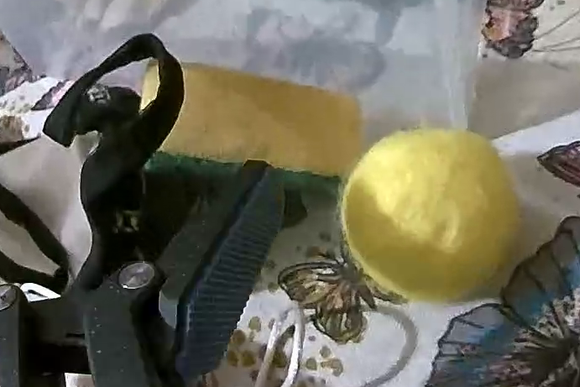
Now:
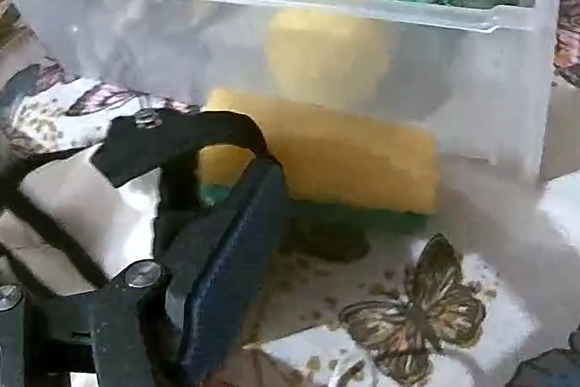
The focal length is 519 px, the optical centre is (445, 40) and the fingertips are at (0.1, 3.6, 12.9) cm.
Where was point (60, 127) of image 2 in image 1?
[27, 121]
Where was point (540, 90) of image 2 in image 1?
[460, 51]
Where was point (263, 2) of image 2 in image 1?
out of view
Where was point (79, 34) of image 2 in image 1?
[44, 35]
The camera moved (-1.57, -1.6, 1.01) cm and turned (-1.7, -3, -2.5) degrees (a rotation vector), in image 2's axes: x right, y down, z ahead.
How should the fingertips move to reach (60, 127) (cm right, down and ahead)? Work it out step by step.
Match in image 1: (27, 121)
Lens distortion: too large to triangulate
Depth by eye ~ 19.7 cm
Right of the camera ~ -18.5 cm
Down from the camera ~ 4.2 cm
Offset = (right, down, depth) - fingertips = (-18.5, 4.2, 19.7) - (0.1, 3.6, 12.9) = (-18.6, 0.6, 6.8) cm
Would the fingertips close on that exact spot? no
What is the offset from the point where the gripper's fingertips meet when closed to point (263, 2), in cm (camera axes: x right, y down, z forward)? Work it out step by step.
Match in image 1: out of view, so can't triangulate
Depth by eye ~ 13.6 cm
Right of the camera ~ -5.0 cm
Down from the camera ~ -1.0 cm
Offset = (right, down, depth) - fingertips = (-5.0, -1.0, 13.6) - (0.1, 3.6, 12.9) = (-5.1, -4.6, 0.7) cm
Would the fingertips close on that exact spot? no
